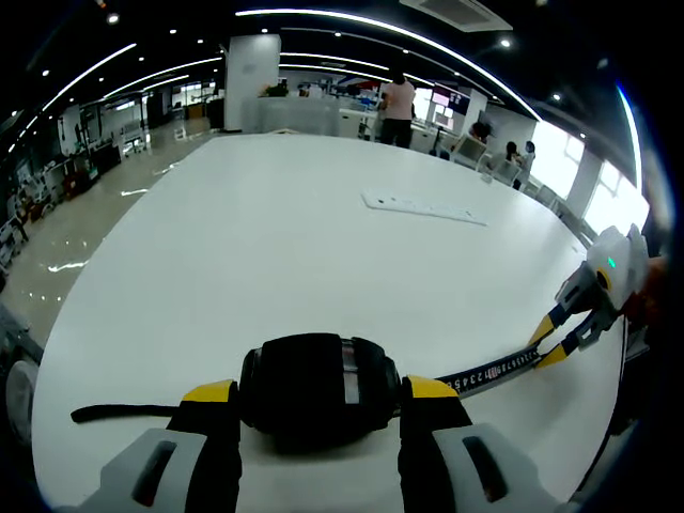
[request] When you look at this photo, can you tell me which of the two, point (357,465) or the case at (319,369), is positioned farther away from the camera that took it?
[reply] Point (357,465)
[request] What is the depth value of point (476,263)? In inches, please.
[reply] 11.8in
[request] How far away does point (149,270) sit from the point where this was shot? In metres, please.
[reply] 0.203m
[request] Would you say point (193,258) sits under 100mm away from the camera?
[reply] No
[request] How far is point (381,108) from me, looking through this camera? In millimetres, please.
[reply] 2419mm
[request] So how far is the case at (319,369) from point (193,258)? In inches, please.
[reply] 8.5in
